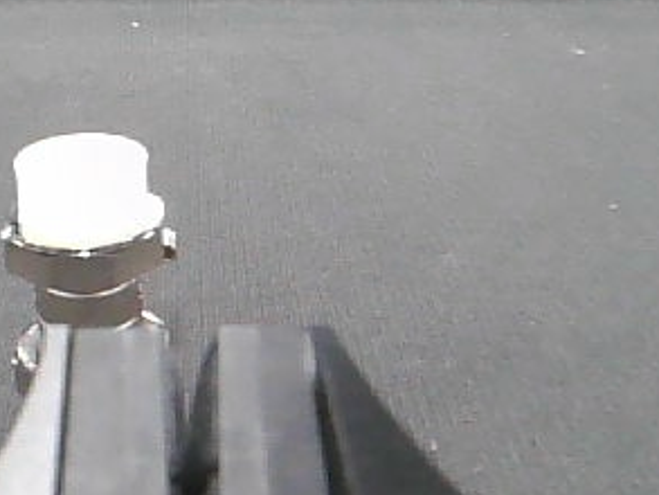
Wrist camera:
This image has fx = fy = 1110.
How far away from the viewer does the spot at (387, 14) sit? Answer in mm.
824mm
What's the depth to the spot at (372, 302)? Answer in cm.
45.6cm
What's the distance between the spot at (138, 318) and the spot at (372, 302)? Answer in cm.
13.3cm
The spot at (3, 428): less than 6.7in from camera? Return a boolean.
false
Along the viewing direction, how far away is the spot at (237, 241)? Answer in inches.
19.6in
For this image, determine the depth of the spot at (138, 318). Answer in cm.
34.7cm
